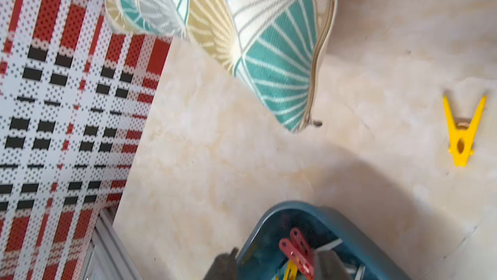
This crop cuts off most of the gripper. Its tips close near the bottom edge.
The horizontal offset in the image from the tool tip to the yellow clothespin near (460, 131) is 5.7 in right.
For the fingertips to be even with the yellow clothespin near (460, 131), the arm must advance 5.0 in.
